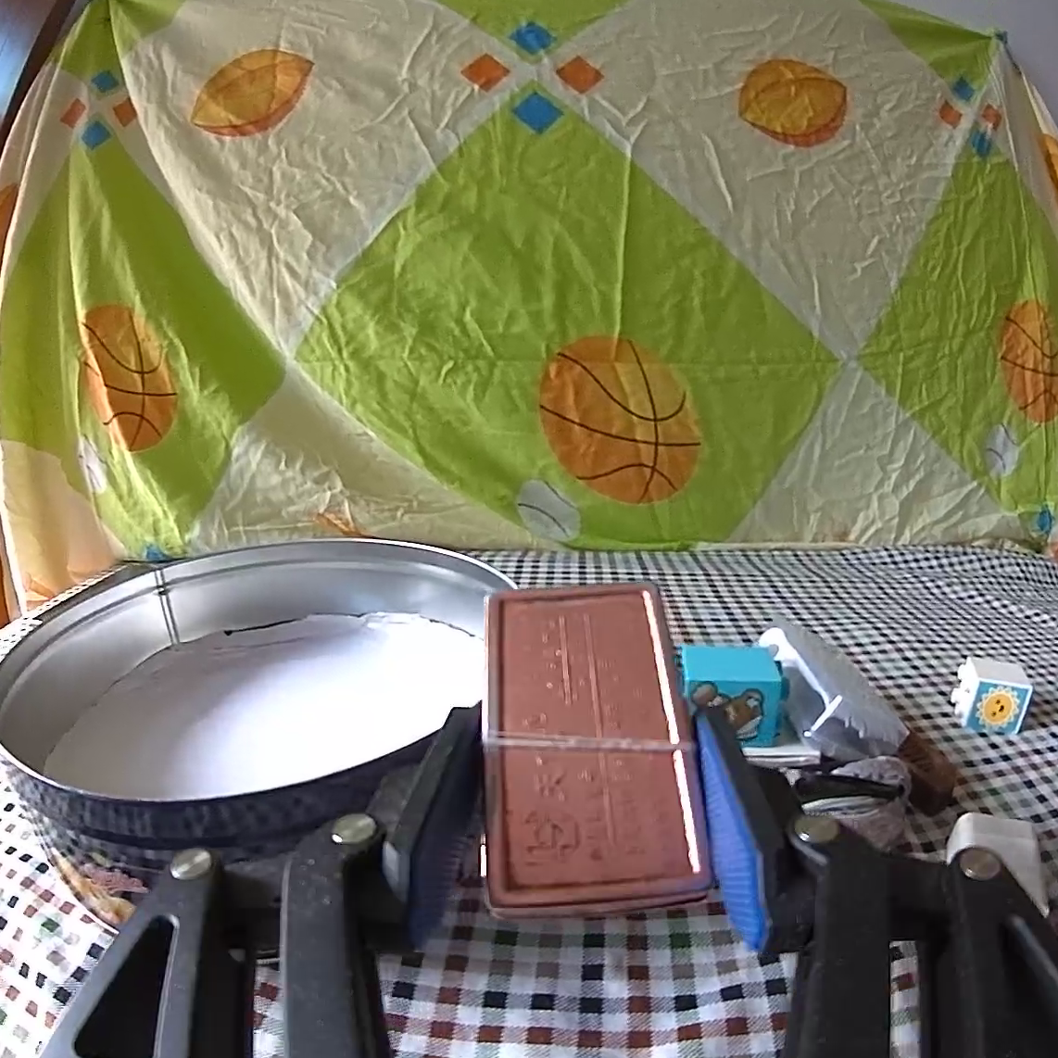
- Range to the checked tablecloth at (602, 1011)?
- 12.6 cm.
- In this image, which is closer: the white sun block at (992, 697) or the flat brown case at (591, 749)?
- Going with the flat brown case.
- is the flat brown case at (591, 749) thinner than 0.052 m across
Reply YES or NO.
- YES
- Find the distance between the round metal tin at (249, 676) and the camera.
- Roughly 28.5 cm from the viewpoint.
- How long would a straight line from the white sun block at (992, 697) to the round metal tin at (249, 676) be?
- It's about 42.2 cm.
